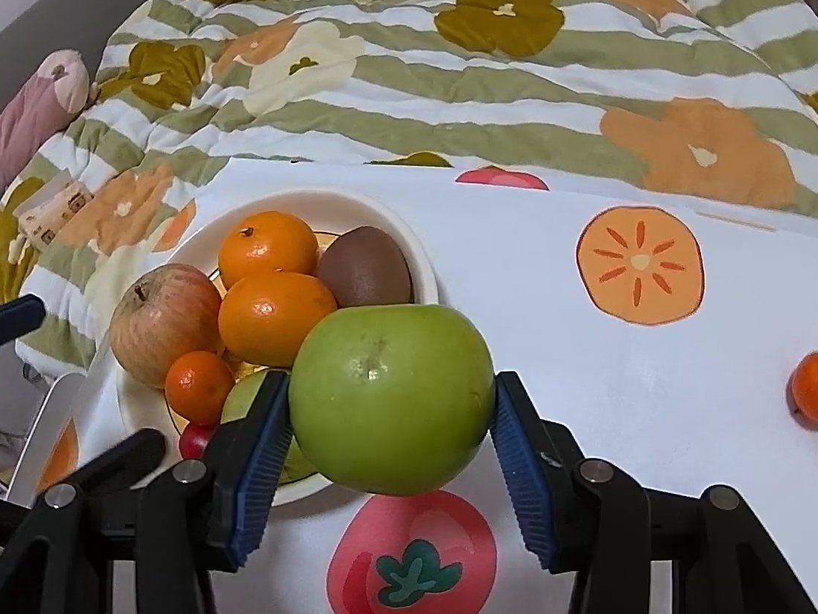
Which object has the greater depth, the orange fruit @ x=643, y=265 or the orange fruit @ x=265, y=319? The orange fruit @ x=643, y=265
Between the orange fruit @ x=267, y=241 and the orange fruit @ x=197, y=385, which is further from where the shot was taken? The orange fruit @ x=267, y=241
